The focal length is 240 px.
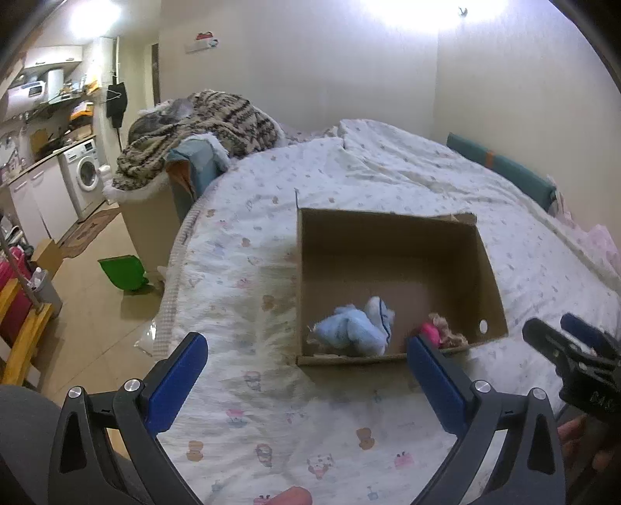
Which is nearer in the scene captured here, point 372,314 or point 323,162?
point 372,314

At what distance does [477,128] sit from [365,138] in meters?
0.841

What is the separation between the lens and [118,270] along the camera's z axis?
871mm

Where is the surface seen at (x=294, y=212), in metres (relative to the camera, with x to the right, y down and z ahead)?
(-0.033, -0.131, 0.598)

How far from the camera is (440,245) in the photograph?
0.358 m

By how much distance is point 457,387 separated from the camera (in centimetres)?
6.3

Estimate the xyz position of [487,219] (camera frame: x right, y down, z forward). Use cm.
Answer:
(62.1, -15.5, 64.3)

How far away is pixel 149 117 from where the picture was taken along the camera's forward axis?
67.8 cm

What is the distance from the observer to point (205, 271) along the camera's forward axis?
0.383 meters

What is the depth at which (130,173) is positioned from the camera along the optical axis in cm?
62.4

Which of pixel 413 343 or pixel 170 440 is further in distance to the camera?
pixel 170 440

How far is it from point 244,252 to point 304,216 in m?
0.183

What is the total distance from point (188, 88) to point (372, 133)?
4.241 feet

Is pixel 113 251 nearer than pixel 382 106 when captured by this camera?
Yes

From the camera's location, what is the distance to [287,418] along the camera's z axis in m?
0.231

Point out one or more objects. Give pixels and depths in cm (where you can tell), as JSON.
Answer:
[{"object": "open cardboard box", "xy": [392, 218], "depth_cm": 30.9}, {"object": "striped knit blanket", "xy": [202, 128], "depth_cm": 57.7}, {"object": "washing machine", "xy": [85, 175]}, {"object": "green dustpan", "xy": [122, 272], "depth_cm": 88.3}, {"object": "bed", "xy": [311, 427], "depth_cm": 22.4}, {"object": "light blue plush toy", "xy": [353, 330], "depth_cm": 22.1}]

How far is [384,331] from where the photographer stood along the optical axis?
265mm

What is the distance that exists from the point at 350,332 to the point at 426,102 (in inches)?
79.19
